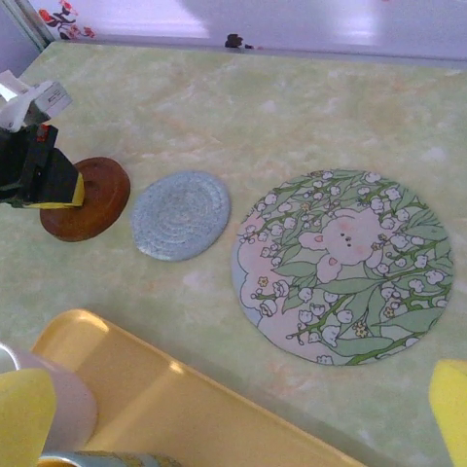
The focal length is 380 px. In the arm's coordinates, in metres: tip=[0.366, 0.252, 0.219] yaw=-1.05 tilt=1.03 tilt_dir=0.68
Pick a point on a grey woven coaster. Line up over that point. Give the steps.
Grey woven coaster: at (180, 215)
Spot straight below the gripper: (317, 442)
Error right in the picture ≈ -0.109 m
Error up in the picture ≈ 0.204 m
Picture right, in the arm's axes = (cos(yaw), sin(yaw)) = (cos(-1.05), sin(-1.05)) = (0.498, -0.867)
Picture up, in the arm's axes = (-sin(yaw), cos(yaw)) = (0.867, 0.498)
Move = error right * picture right + error up * picture up = -0.109 * (0.498, -0.867) + 0.204 * (0.867, 0.498) = (0.123, 0.196) m
Target = tip + move = (0.366, 0.252) + (0.123, 0.196) = (0.489, 0.448) m
Distance to move = sqrt(0.123^2 + 0.196^2) = 0.231 m
Lined up before the move (within 0.02 m)? 0.231 >= 0.02, so no
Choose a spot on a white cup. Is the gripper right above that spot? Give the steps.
White cup: at (66, 389)
Spot straight below the gripper: (317, 442)
Error right in the picture ≈ -0.166 m
Error up in the picture ≈ 0.034 m
Picture right, in the arm's axes = (cos(yaw), sin(yaw)) = (cos(-1.05), sin(-1.05)) = (0.498, -0.867)
Picture up, in the arm's axes = (-sin(yaw), cos(yaw)) = (0.867, 0.498)
Move = error right * picture right + error up * picture up = -0.166 * (0.498, -0.867) + 0.034 * (0.867, 0.498) = (-0.053, 0.161) m
Target = tip + move = (0.366, 0.252) + (-0.053, 0.161) = (0.313, 0.413) m
Distance to move = sqrt((-0.053)^2 + 0.161^2) = 0.169 m
Lined up (within 0.02 m)? 0.169 >= 0.02, so no
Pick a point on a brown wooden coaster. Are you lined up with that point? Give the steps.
Brown wooden coaster: at (100, 199)
Spot straight below the gripper: (317, 442)
Error right in the picture ≈ -0.201 m
Error up in the picture ≈ 0.237 m
Picture right, in the arm's axes = (cos(yaw), sin(yaw)) = (cos(-1.05), sin(-1.05)) = (0.498, -0.867)
Picture up, in the arm's axes = (-sin(yaw), cos(yaw)) = (0.867, 0.498)
Move = error right * picture right + error up * picture up = -0.201 * (0.498, -0.867) + 0.237 * (0.867, 0.498) = (0.105, 0.292) m
Target = tip + move = (0.366, 0.252) + (0.105, 0.292) = (0.471, 0.544) m
Distance to move = sqrt(0.105^2 + 0.292^2) = 0.310 m
Lined up (within 0.02 m)? 0.310 >= 0.02, so no
